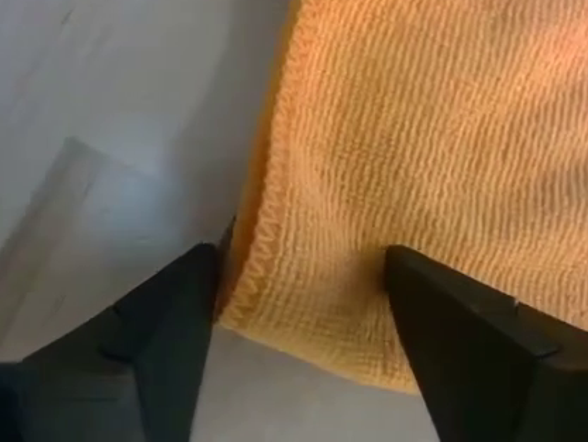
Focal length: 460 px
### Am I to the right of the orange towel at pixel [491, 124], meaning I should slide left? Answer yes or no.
no

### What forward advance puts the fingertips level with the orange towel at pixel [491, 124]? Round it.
Close to 1 cm.

